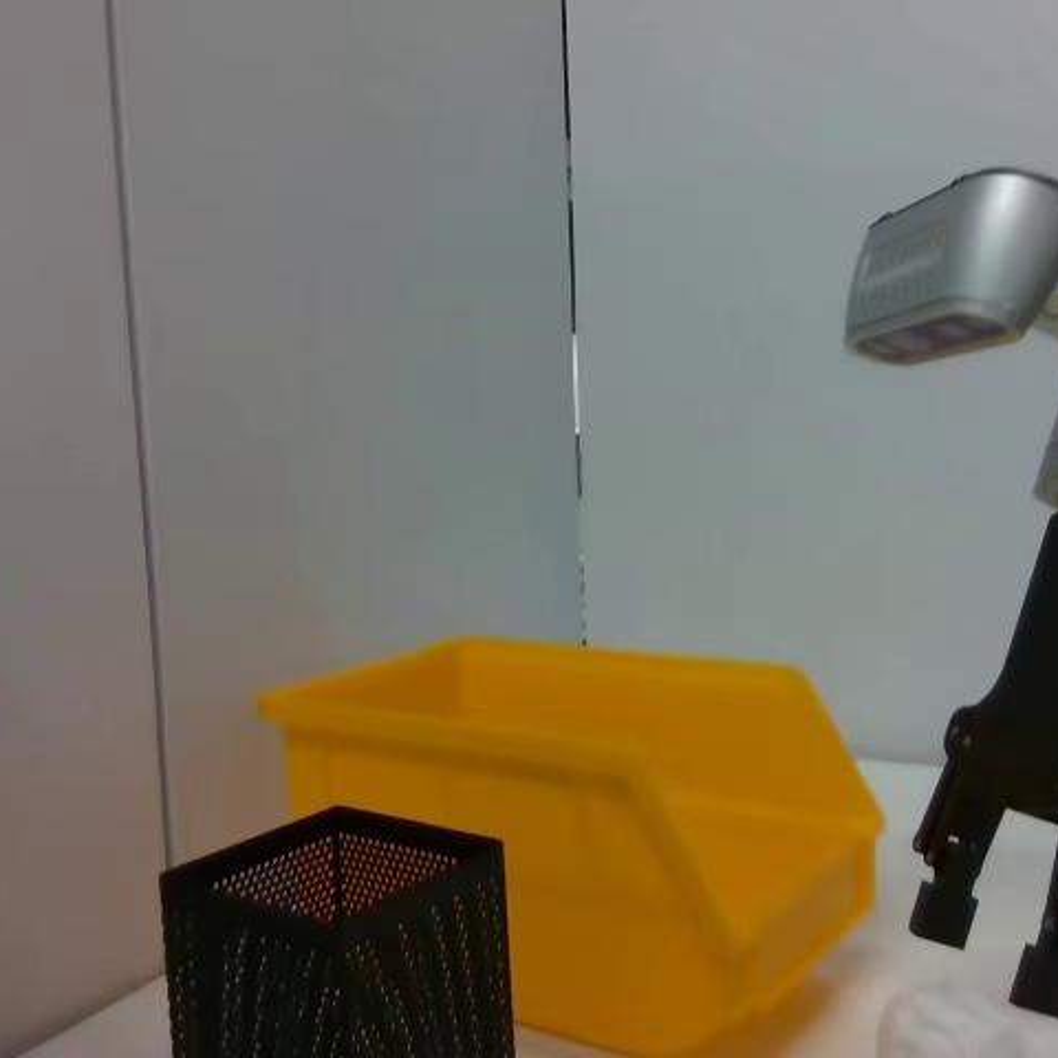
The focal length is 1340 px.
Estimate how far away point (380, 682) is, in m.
0.610
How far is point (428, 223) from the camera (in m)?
0.754
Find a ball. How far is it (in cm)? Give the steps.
Location: (946, 1028)
Edges: (882, 1019), (1008, 1019)
Size in pixels = 1008 − 882 = 126 px
True size ≈ 3.9 cm
Depth = focal length × true size / size in pixels = 1340 × 3.9 / 126 = 41.5 cm
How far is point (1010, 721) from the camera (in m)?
0.458
